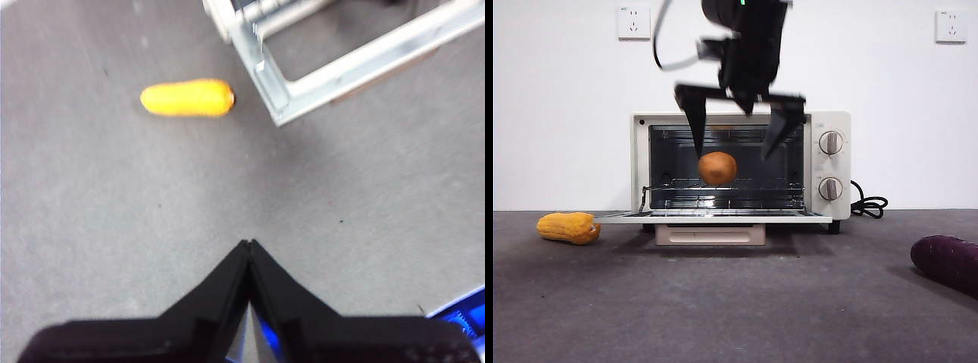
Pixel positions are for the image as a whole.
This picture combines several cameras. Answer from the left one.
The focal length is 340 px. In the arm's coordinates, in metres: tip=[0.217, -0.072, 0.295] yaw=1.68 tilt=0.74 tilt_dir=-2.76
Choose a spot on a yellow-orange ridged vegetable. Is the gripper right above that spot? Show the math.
Yellow-orange ridged vegetable: at (187, 98)
Where the gripper would land: (312, 294)
Gap right in the image ≈ -0.141 m
Gap up in the image ≈ 0.247 m
Image right, in the arm's axes = (cos(yaw), sin(yaw)) = (cos(1.68), sin(1.68)) = (-0.109, 0.994)
Image up, in the arm's axes = (-sin(yaw), cos(yaw)) = (-0.994, -0.109)
Move = gap right · image right + gap up · image up = -0.141 · (-0.109, 0.994) + 0.247 · (-0.994, -0.109) = (-0.230, -0.167) m
Target = tip + move = (0.217, -0.072) + (-0.230, -0.167) = (-0.013, -0.239) m
Length of the move = √((-0.230)² + (-0.167)²) = 0.284 m
Lined up (within 0.02 m)? 0.284 ≥ 0.02, so no
